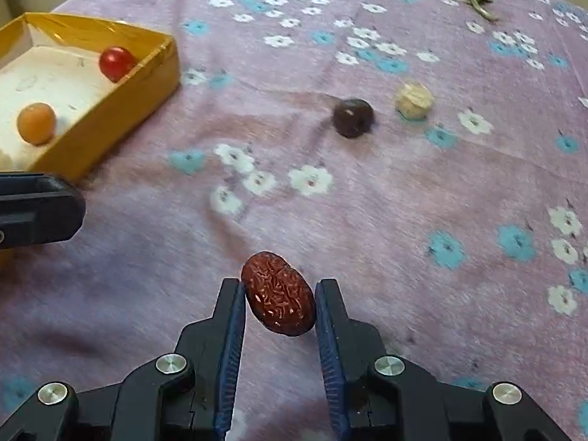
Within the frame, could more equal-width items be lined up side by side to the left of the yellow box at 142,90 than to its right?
No.
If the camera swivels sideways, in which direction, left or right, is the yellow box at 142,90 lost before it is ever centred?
Right.
